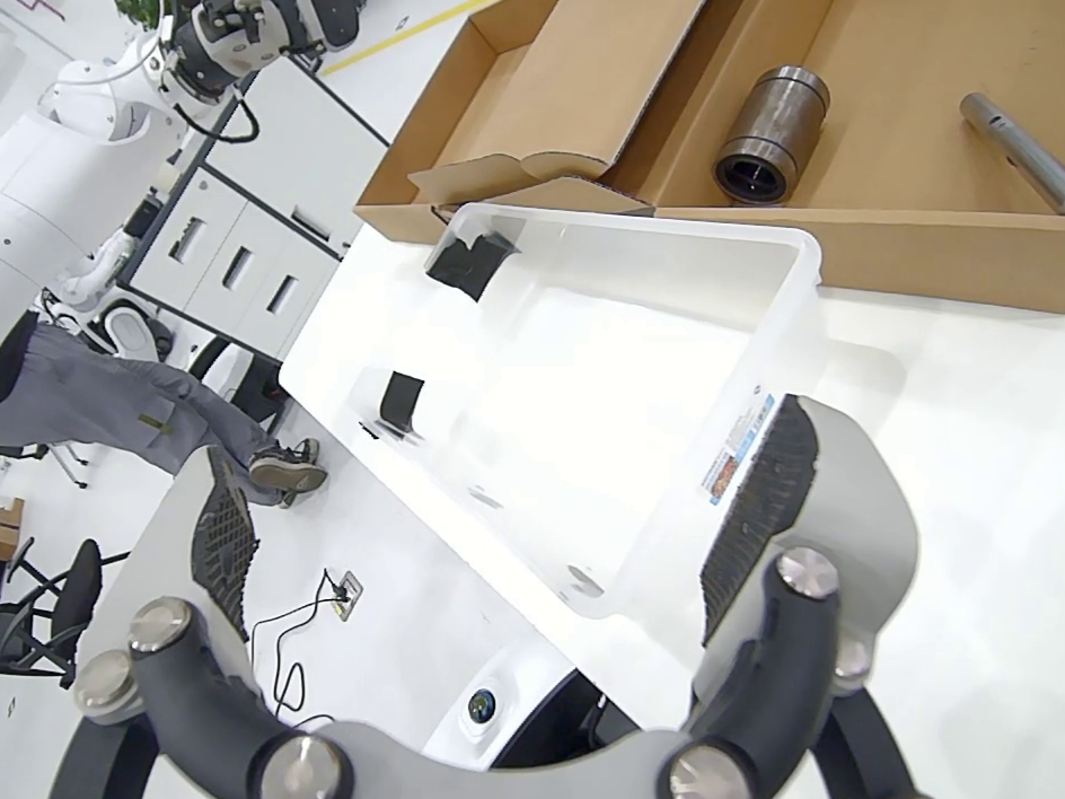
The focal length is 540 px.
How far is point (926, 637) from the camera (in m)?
0.228
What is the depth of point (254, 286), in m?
1.516
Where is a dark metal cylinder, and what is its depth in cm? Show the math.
Position in the image: (771, 142)
Endpoints: (737, 117), (811, 155)
Size in pixels = √((811 − 737)² + (155 − 117)²) = 83 px
Physical size ≈ 5.4 cm
Distance from the camera = focal length × physical size ÷ size in pixels = 540 × 5.4 ÷ 83 = 35.1 cm
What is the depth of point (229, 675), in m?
0.071
